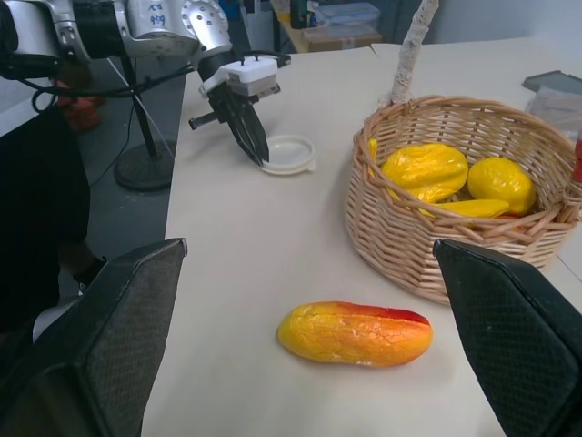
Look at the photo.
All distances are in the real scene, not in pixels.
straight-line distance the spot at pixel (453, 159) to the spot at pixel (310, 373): 25.8 cm
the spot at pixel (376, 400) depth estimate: 25.5 cm
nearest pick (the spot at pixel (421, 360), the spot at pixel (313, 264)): The spot at pixel (421, 360)
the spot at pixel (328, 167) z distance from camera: 45.5 cm
